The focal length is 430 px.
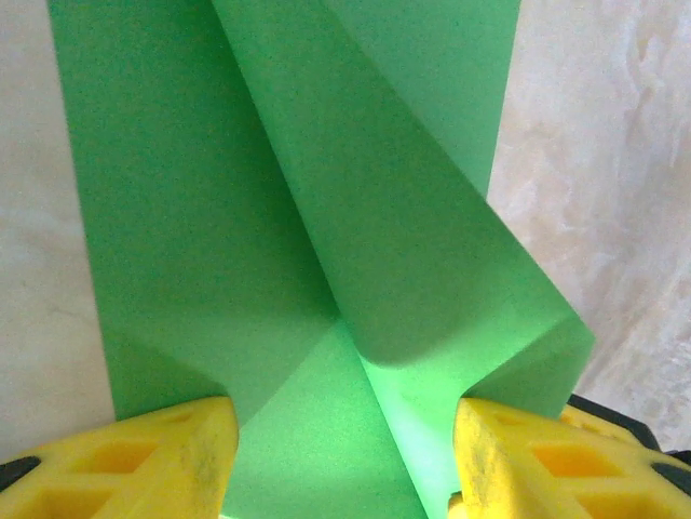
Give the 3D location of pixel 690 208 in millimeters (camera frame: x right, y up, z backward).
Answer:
(185, 29, -221)

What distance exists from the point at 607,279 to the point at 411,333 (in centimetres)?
14.5

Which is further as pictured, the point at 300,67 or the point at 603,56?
the point at 603,56

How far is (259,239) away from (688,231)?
0.257 meters

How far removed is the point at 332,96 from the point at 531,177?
0.084 meters

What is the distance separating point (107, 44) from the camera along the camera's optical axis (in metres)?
0.060

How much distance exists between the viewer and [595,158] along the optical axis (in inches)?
5.83

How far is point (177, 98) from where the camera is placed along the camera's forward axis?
6.7cm

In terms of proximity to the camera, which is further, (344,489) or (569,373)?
(344,489)

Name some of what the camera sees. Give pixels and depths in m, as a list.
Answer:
- paper [271, 216]: 0.082 m

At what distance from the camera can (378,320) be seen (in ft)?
0.295

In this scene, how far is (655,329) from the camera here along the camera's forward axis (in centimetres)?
25.6

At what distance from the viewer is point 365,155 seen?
0.250ft

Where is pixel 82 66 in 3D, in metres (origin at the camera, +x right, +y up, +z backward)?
(-0.036, 0.028, -0.059)

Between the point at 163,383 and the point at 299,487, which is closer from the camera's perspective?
the point at 163,383

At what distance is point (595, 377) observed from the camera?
0.728 ft

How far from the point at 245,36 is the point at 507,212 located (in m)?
0.093

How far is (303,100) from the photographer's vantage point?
0.071 meters
